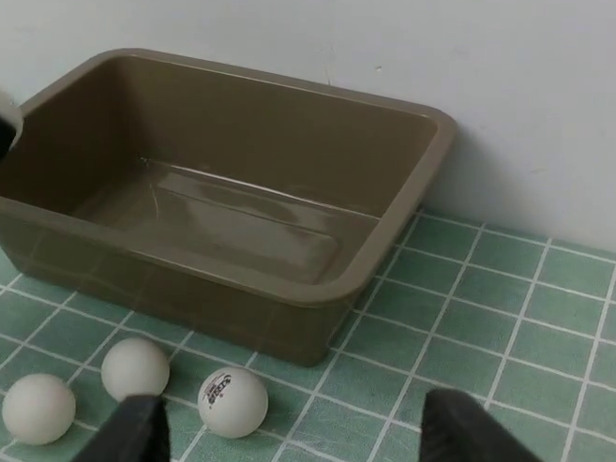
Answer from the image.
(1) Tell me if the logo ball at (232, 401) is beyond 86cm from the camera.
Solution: no
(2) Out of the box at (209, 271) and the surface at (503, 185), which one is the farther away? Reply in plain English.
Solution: That's the surface at (503, 185).
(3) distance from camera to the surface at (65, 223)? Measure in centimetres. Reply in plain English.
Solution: 51.5cm from the camera.
